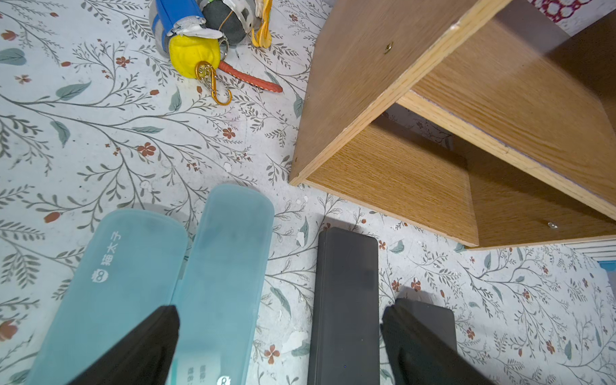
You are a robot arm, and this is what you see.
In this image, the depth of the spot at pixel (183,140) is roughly 23.8 centimetres.
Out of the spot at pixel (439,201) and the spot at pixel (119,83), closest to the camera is the spot at pixel (119,83).
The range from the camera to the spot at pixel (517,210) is 33.4 centimetres.
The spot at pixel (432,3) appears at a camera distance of 12.5 centimetres.
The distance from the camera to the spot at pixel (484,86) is 18.2 centimetres.
